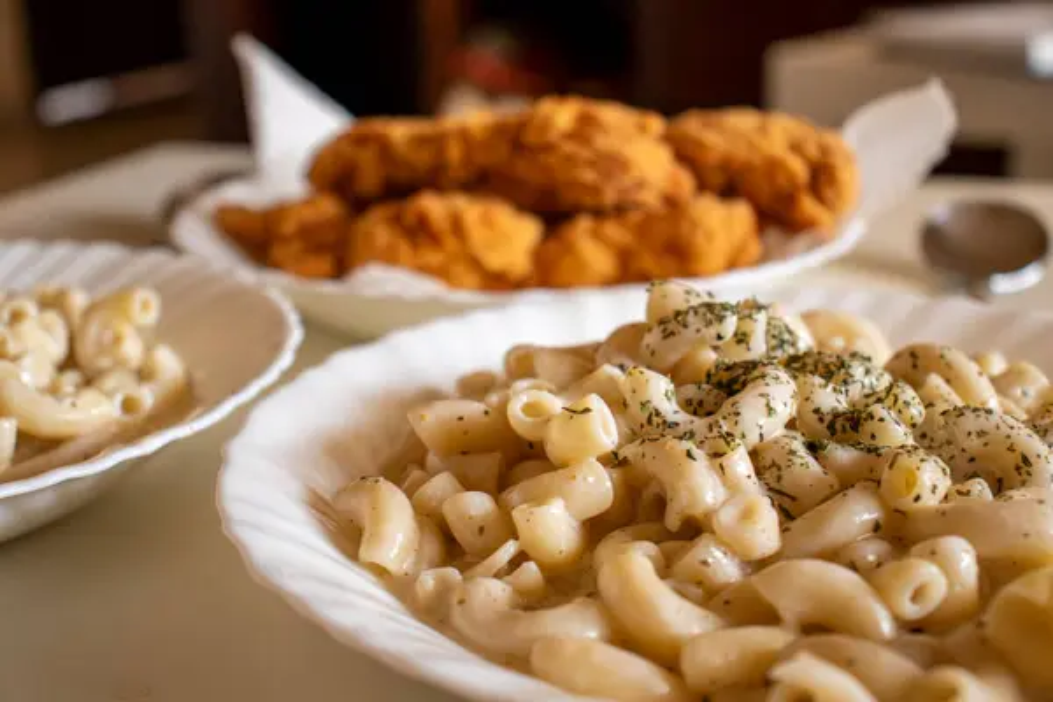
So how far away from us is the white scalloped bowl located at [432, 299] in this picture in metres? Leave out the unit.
0.53

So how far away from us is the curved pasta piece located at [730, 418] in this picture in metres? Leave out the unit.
0.41

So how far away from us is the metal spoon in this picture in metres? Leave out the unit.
0.61

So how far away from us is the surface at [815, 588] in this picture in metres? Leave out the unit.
0.38

